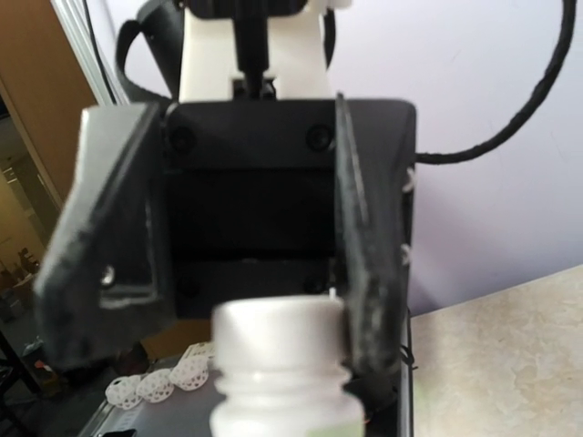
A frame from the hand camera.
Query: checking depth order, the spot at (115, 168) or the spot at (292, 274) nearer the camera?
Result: Between the spot at (292, 274) and the spot at (115, 168), the nearer to the camera turns out to be the spot at (115, 168).
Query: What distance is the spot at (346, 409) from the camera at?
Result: The spot at (346, 409) has a depth from the camera of 7.6 centimetres.
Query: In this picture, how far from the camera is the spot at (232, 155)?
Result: The spot at (232, 155) has a depth from the camera of 13.2 centimetres.
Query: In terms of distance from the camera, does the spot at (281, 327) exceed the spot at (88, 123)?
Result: No
